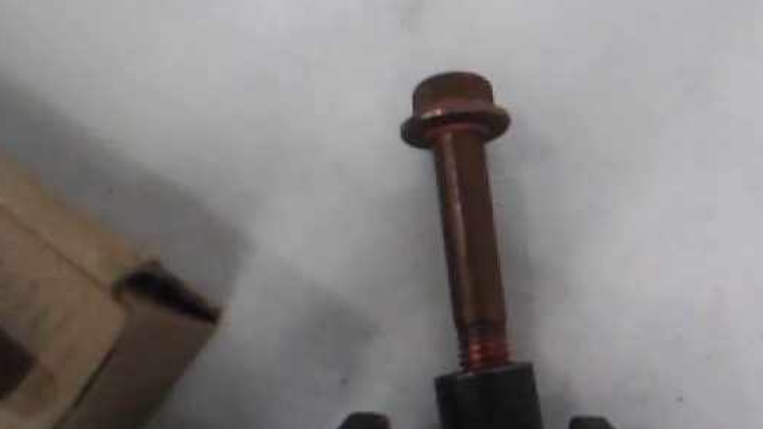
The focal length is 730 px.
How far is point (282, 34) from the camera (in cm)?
14.6
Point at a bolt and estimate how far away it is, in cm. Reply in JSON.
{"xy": [457, 118], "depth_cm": 12.7}
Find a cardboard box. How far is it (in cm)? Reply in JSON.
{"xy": [98, 330], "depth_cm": 9.9}
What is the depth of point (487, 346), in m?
0.127
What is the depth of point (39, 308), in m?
0.099
